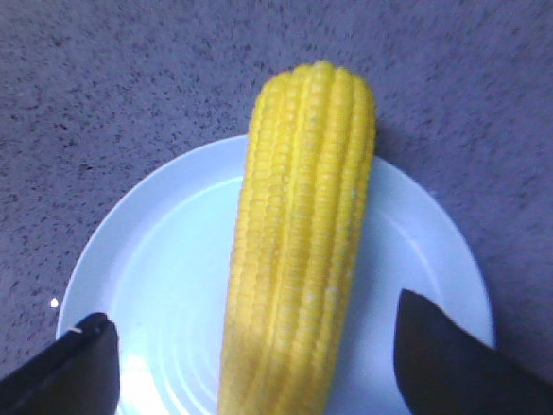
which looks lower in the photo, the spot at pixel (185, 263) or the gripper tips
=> The gripper tips
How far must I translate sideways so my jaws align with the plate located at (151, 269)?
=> 5.3 cm to the left
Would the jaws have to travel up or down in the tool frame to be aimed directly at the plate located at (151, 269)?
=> Down
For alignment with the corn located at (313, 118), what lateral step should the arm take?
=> 1.9 cm to the right
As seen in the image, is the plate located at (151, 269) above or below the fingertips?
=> Above
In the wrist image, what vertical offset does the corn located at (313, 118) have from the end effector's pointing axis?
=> 4.5 cm up
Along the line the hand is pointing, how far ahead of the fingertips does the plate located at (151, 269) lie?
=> Around 10.8 cm
